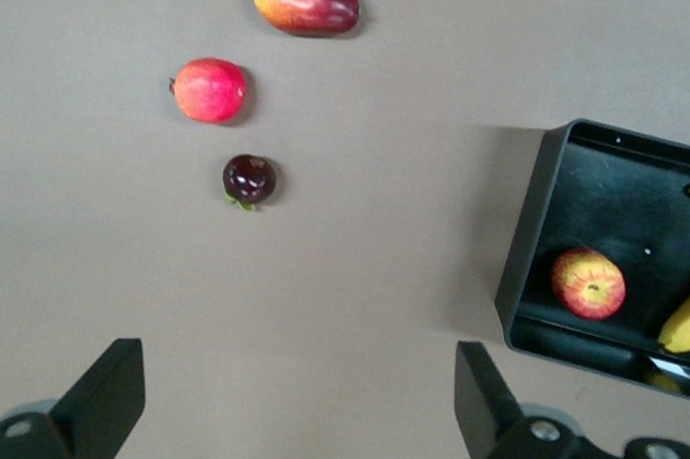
> gripper aperture needed for the red fruit at [208, 88] (cm)? Number only.
8.2
> Could a parallel gripper set to 3 centimeters close around the small dark round fruit at [247, 176]?
No.
> Can you measure the small dark round fruit at [247, 176] to the apple at [588, 279] (cm)? Number only.
38.3
> What's the range from the camera to the small dark round fruit at [247, 176] (cm)? Number only.
59.7
